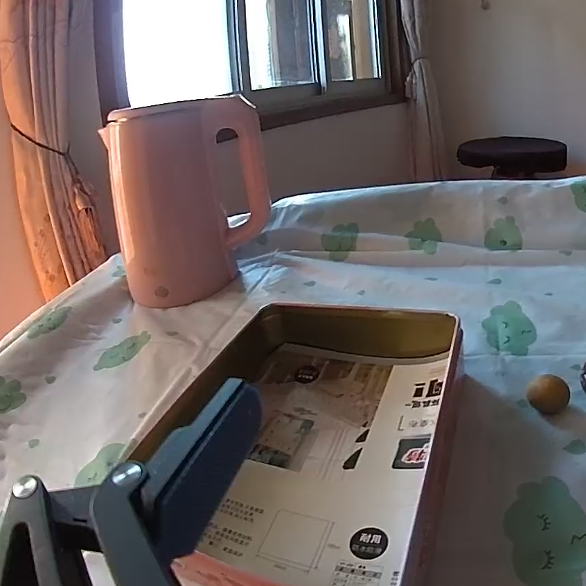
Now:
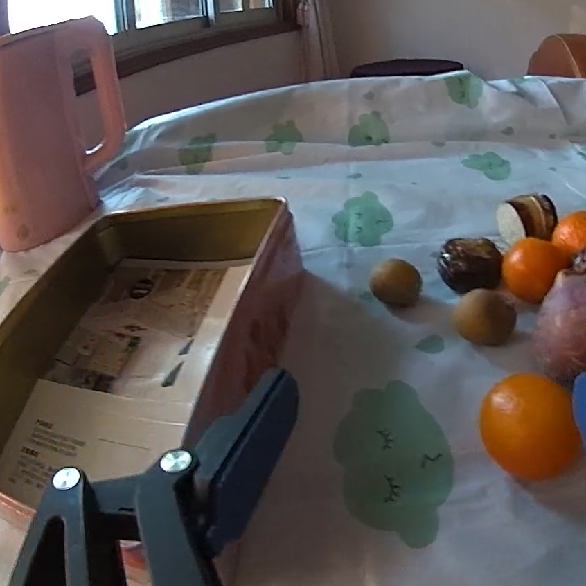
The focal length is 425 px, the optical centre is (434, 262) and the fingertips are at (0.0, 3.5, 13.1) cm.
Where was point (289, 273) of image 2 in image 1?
[458, 379]
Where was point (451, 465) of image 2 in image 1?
out of view
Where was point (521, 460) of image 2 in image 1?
out of view
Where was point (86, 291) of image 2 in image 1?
[249, 370]
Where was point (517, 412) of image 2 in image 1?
out of view
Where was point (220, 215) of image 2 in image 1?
[389, 320]
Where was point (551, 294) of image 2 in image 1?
out of view
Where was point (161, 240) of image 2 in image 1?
[324, 332]
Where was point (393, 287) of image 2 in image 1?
[548, 399]
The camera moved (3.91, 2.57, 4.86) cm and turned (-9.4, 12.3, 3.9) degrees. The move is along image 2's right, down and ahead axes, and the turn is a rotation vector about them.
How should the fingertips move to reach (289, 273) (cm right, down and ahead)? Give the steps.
Same point in image 1: (458, 379)
Lens distortion: too large to triangulate
Depth ≈ 21.4 cm
Right of the camera ≈ -7.7 cm
Down from the camera ≈ 0.5 cm
Offset = (right, down, depth) - fingertips = (-7.7, 0.5, 21.4) - (0.0, 3.5, 13.1) = (-7.7, -3.0, 8.3) cm
Between the fingers? no
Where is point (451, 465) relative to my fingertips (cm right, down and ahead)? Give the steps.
Same point in image 1: out of view, so can't triangulate
Depth ≈ 14.3 cm
Right of the camera ≈ 0.6 cm
Down from the camera ≈ 7.4 cm
Offset = (right, down, depth) - fingertips = (0.6, 7.4, 14.3) - (0.0, 3.5, 13.1) = (0.6, 3.9, 1.2) cm
Between the fingers? no
